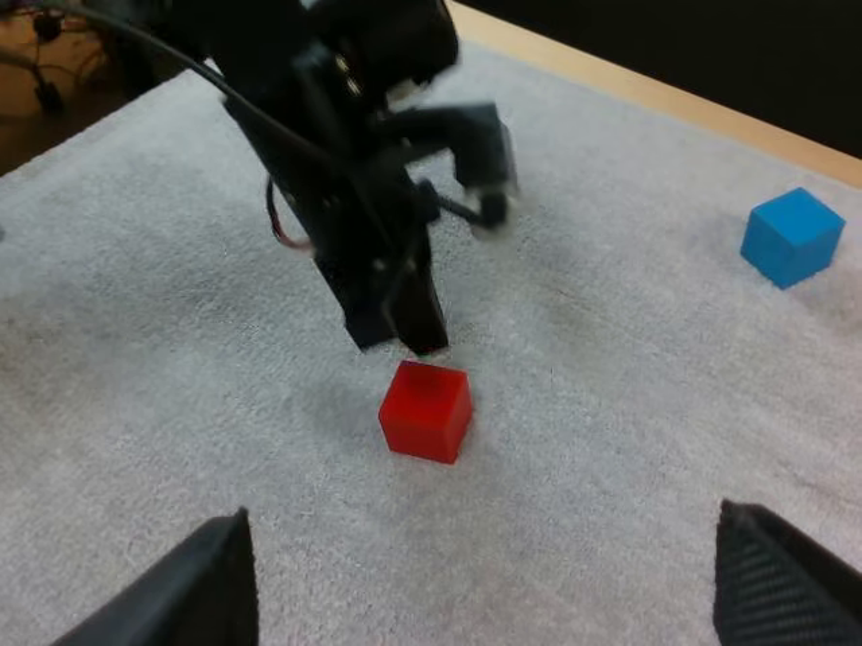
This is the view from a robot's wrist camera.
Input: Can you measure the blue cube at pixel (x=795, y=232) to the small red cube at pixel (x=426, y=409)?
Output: 0.251 m
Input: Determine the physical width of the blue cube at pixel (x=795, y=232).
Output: 0.061 m
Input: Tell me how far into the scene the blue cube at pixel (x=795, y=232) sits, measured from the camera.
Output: 0.501 m
